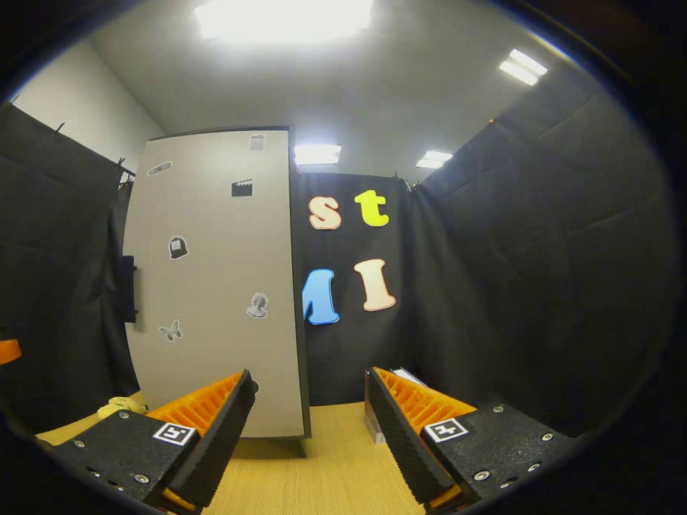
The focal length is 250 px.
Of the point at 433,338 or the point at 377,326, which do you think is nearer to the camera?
the point at 433,338

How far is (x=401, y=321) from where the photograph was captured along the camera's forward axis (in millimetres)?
1083

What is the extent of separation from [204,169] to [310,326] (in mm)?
956

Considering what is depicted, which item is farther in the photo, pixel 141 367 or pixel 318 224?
pixel 318 224

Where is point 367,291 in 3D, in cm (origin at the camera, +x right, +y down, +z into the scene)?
(12.4, 19.5, 121.4)

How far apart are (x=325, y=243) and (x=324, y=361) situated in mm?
731

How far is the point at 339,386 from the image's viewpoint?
1067 millimetres

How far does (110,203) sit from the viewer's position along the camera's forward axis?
967 mm

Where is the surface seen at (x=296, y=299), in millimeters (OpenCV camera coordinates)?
(-84, 87, 431)

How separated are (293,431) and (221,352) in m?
0.26

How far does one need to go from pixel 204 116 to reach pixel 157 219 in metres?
2.52

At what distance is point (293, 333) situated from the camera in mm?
420

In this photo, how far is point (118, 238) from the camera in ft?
3.14

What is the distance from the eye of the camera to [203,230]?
41.5cm

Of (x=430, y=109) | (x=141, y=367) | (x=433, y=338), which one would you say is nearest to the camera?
(x=141, y=367)

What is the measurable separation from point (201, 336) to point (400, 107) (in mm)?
2729

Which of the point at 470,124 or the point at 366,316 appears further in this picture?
the point at 470,124

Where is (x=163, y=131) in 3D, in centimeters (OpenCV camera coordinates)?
(-212.6, -182.2, 195.4)

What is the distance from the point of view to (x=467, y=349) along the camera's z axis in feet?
2.12

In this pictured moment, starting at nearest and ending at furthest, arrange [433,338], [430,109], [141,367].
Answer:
[141,367]
[433,338]
[430,109]

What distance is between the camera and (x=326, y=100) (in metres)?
1.96

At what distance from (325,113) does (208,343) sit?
8.687 ft

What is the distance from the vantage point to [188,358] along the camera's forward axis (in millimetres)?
368
